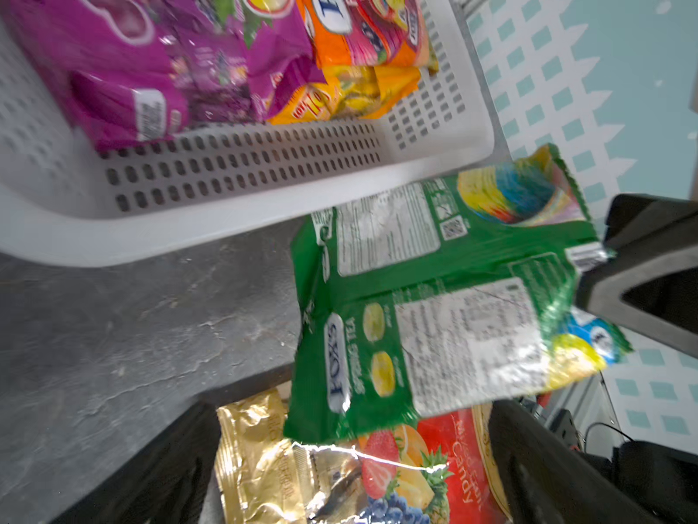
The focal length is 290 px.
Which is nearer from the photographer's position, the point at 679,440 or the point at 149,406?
the point at 149,406

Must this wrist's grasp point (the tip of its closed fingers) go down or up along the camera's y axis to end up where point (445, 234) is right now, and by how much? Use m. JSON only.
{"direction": "up", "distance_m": 0.062}

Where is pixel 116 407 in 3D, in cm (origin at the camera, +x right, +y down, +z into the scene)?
(-12.8, 7.4, 16.3)

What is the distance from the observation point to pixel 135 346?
0.173 meters

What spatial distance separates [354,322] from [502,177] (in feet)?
0.391

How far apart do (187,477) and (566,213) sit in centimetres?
18.1

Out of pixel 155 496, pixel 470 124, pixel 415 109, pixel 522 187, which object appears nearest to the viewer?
pixel 155 496

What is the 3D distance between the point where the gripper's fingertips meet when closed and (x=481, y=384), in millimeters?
68

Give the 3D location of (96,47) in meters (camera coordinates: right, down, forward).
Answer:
(-0.114, -0.091, 0.130)

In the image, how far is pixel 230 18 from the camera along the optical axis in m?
0.178

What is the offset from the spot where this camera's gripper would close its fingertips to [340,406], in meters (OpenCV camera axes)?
(-0.004, 0.015, 0.043)

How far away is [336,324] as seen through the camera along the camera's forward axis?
0.157 metres

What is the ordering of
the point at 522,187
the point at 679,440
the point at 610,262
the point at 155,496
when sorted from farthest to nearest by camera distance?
1. the point at 679,440
2. the point at 522,187
3. the point at 610,262
4. the point at 155,496

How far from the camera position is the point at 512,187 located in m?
0.168

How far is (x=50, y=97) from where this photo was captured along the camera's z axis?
0.140 m

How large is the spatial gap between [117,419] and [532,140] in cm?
75.6

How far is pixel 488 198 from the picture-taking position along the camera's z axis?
16.8 centimetres

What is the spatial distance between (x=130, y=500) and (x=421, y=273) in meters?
0.132

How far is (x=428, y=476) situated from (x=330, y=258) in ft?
0.562

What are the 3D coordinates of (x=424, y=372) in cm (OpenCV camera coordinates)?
(3.5, 4.7, 13.6)

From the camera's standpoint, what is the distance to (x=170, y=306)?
187 millimetres

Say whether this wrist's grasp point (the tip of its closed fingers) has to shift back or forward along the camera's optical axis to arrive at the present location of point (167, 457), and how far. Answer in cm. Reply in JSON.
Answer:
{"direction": "back", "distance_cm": 2.2}

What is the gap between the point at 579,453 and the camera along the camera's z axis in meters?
0.416

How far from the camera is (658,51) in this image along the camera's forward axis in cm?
45.4

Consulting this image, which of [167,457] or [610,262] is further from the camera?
[610,262]

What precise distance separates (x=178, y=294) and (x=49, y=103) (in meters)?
0.110

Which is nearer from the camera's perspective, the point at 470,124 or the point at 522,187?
the point at 522,187
